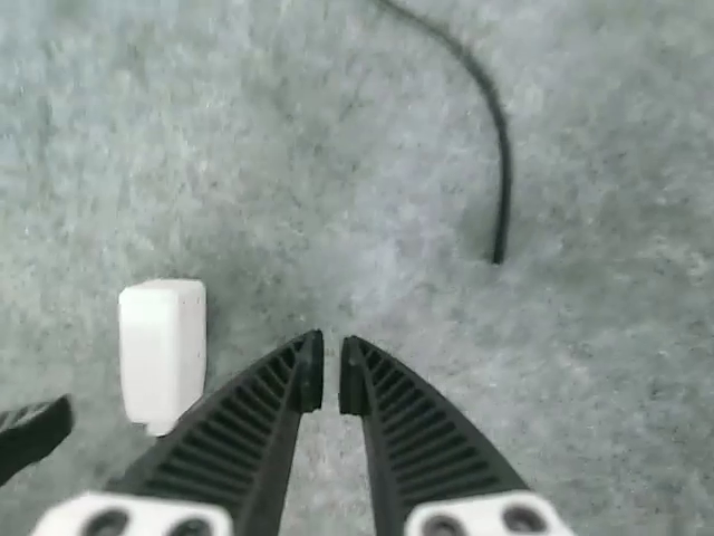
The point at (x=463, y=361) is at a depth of 198 millimetres.
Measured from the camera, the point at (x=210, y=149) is 204 millimetres away.
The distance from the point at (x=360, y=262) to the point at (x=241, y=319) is 54 millimetres.
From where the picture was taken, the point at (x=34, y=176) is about 209 millimetres away.
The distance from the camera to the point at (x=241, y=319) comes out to 205 millimetres.
